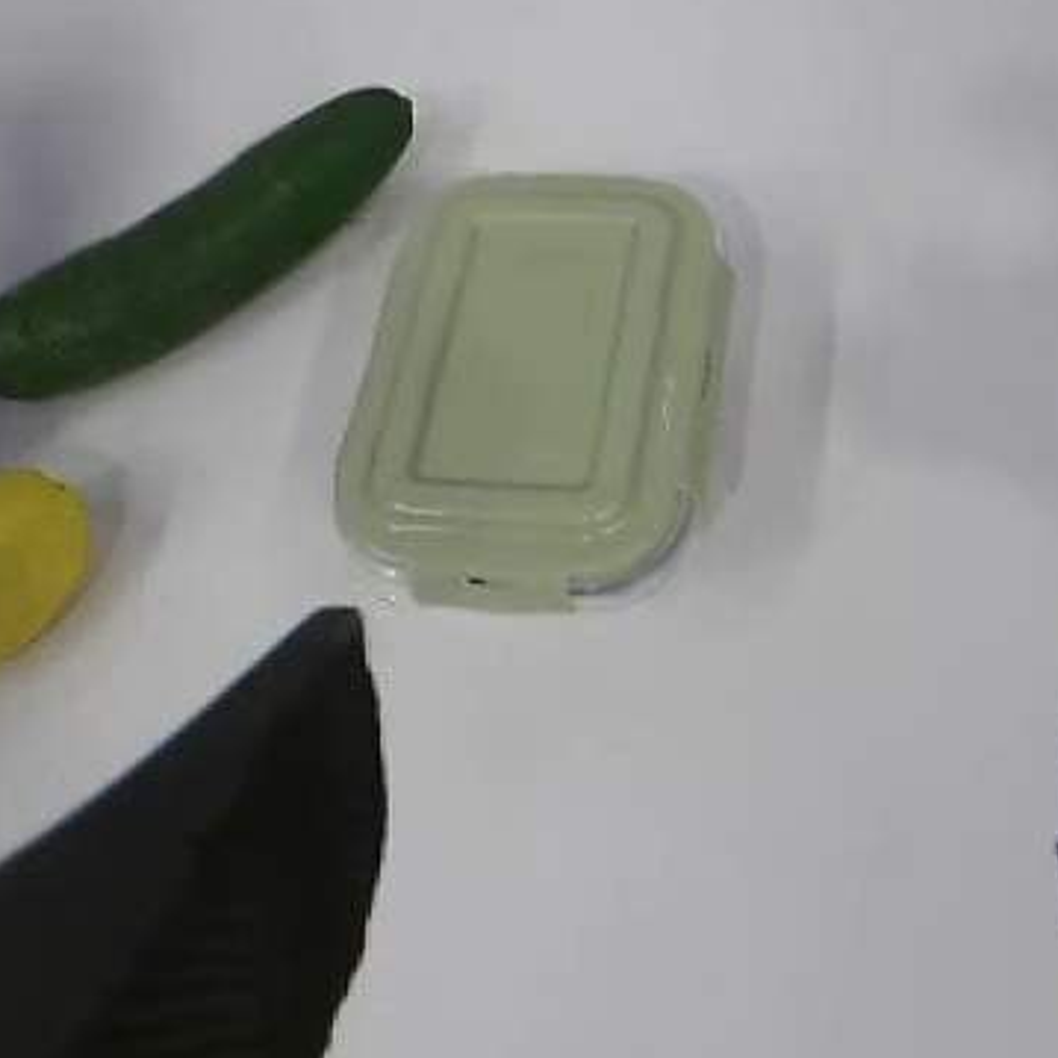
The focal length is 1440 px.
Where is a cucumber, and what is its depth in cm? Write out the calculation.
Pixel: (145, 290)
Opposite edges: (170, 204), (234, 310)
Apparent span = sqrt((234 - 170)^2 + (310 - 204)^2) = 124 px
Actual span ≈ 4.1 cm
Distance = focal length * actual span / apparent span = 1440 * 4.1 / 124 = 47.6 cm
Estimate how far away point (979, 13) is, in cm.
56.6
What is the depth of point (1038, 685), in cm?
42.5
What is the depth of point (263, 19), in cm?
60.4
